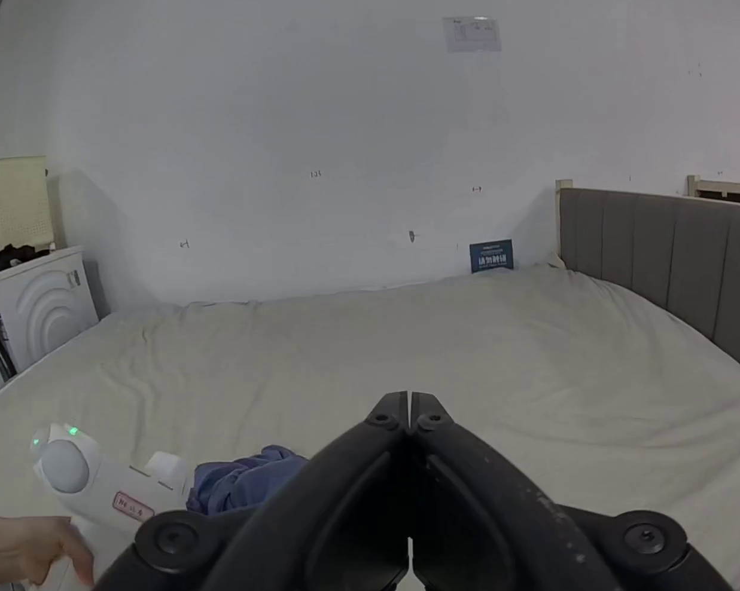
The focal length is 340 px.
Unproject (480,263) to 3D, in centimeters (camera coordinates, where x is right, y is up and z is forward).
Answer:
(43.1, 12.2, 128.2)

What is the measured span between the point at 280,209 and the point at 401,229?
47.7 centimetres

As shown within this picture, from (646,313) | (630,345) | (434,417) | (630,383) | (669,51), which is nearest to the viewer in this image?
(434,417)

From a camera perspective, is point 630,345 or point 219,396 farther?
point 219,396

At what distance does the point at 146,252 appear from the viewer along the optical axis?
137.1cm

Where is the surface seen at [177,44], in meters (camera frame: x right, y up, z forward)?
(-0.897, 1.042, 1.066)

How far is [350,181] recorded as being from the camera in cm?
122.1

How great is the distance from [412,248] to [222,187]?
2.651 feet

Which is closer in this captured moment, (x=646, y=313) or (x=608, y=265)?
(x=646, y=313)

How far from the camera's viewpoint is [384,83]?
1094 mm

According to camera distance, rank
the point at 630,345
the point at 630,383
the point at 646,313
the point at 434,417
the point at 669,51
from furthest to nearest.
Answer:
the point at 669,51 > the point at 646,313 > the point at 630,345 > the point at 630,383 > the point at 434,417

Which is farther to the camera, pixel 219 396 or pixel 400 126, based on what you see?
pixel 400 126

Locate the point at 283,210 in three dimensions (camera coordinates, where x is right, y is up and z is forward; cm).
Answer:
(-34.0, 32.1, 127.1)

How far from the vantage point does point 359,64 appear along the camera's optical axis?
3.526 feet

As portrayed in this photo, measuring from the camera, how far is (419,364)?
2.330ft

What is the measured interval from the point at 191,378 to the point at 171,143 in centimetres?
103.8

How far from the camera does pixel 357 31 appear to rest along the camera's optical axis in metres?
1.03

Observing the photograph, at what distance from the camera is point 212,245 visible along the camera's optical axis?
52.57 inches

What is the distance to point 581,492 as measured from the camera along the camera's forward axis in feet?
1.07

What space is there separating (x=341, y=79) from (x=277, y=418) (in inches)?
45.02

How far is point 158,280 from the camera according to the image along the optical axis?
140.5 centimetres

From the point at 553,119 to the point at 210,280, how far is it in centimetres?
157.8

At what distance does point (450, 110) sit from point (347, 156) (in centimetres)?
42.7
